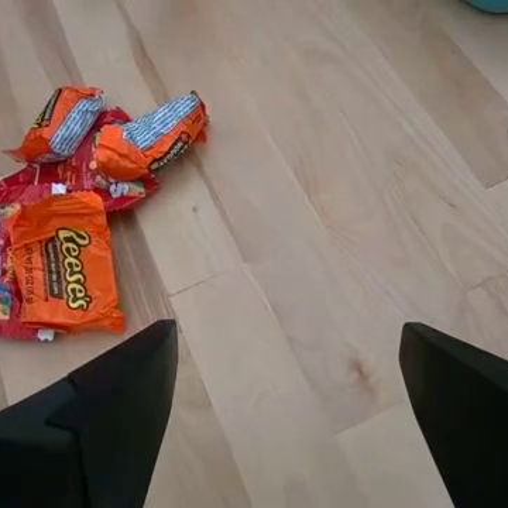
From the camera's view, which way should the gripper move to reach the orange pack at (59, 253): left or right? Answer: left
If the gripper moved sideways into the orange pack, which side of the gripper, left or right, would trail behind the contact, as the camera sees it? Answer: right
